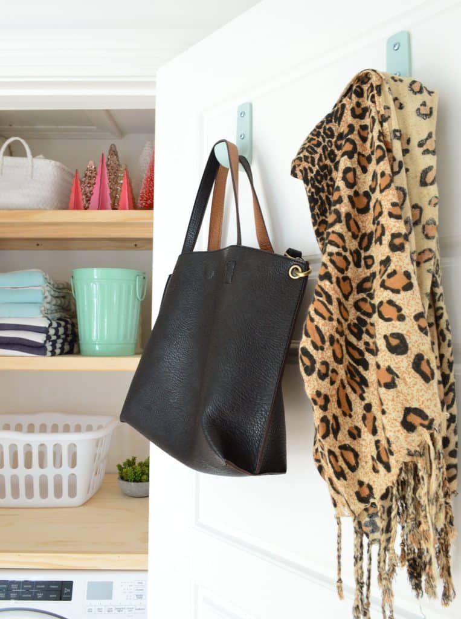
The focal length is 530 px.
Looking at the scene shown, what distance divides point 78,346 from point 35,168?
56cm

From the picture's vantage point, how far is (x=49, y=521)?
5.01 ft

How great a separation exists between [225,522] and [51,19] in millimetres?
1151

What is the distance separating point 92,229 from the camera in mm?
1669

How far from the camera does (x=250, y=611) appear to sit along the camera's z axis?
0.85 m

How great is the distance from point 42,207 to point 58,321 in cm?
34

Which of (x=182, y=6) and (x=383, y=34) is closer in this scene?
(x=383, y=34)

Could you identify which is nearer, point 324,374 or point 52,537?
point 324,374

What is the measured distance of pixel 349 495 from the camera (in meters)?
0.58

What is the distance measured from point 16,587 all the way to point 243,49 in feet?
4.33

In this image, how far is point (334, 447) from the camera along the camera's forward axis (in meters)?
0.58

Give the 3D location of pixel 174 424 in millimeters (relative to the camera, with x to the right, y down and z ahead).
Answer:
(-81, 165, 761)

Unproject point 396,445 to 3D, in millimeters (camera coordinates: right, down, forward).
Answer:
(164, 134, 525)

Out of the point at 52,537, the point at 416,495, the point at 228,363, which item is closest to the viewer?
the point at 416,495

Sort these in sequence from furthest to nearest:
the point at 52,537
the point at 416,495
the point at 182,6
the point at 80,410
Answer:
the point at 80,410
the point at 52,537
the point at 182,6
the point at 416,495

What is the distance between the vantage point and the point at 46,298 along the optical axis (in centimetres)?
157

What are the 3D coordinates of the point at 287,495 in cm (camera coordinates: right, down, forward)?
(9, 29, 81)

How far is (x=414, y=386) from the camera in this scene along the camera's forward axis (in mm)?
515

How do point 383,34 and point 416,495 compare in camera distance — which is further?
point 383,34

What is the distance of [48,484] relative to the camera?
5.38 feet

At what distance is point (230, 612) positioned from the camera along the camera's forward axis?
889 mm

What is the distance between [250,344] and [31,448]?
3.99 ft

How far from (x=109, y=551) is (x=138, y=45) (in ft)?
3.97
